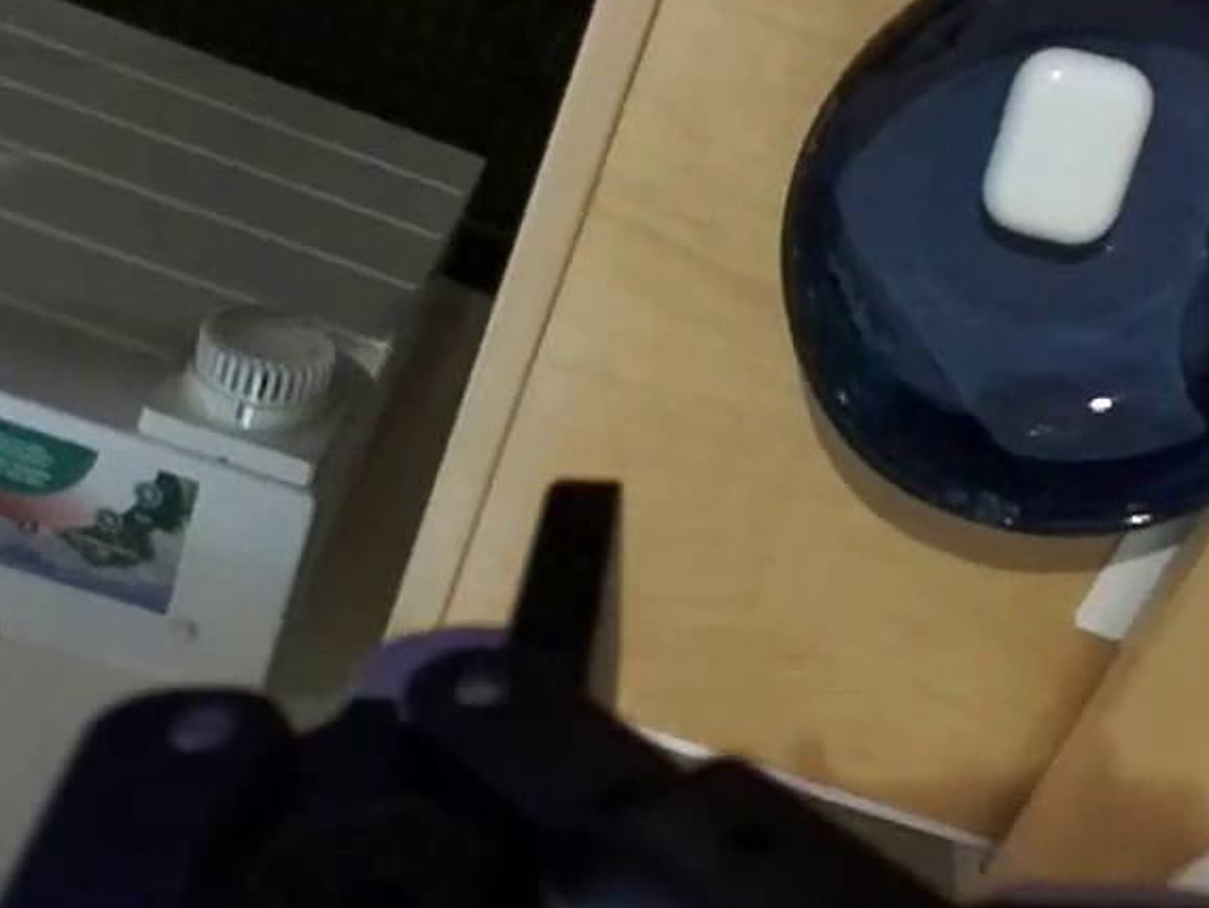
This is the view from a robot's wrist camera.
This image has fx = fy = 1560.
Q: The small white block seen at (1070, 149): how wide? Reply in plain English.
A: Around 4.5cm across.
